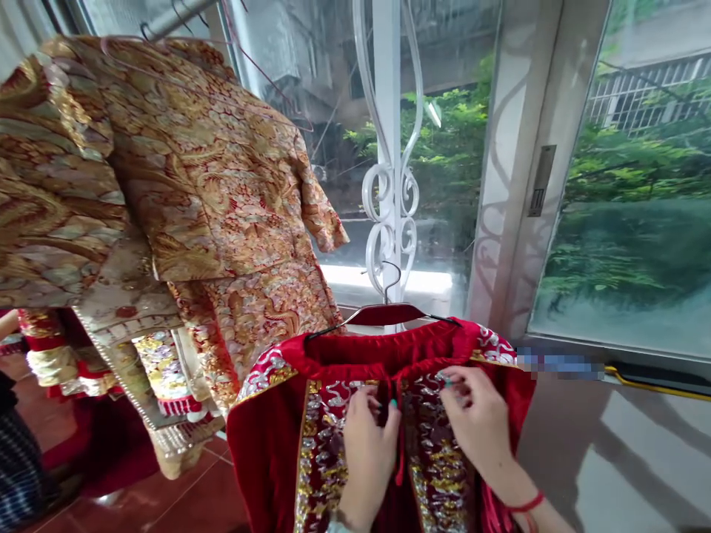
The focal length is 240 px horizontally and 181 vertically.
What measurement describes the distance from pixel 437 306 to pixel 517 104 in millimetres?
677

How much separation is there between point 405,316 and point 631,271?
2539 millimetres

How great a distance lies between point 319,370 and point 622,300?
2.403 feet

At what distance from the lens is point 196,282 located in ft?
1.46

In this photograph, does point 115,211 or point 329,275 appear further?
point 329,275

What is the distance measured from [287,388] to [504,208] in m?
0.65

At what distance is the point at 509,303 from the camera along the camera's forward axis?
2.103ft

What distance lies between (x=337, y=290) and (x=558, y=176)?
2.434 ft

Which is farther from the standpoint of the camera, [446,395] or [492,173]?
[492,173]

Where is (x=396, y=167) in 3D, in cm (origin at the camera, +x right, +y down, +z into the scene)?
(6.0, -18.9, 33.7)

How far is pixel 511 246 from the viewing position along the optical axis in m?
0.57

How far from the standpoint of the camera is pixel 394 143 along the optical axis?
31.9 centimetres

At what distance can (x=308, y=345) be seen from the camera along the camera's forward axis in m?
0.37

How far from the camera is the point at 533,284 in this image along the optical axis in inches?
23.37

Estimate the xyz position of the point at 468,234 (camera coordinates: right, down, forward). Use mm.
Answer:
(302, -112, 620)

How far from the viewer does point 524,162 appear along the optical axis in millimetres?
482

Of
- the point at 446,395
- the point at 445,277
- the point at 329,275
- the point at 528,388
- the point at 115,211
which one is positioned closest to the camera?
the point at 446,395

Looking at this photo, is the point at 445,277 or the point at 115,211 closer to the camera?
the point at 115,211

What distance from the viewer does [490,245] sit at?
595 millimetres

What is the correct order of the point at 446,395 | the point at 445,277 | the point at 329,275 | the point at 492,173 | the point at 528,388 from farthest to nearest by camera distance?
the point at 445,277 → the point at 329,275 → the point at 492,173 → the point at 528,388 → the point at 446,395

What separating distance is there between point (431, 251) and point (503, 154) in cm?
33.2

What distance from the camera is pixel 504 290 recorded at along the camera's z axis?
62.9 cm

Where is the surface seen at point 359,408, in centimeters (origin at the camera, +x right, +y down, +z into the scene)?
(0.6, 27.0, 34.2)
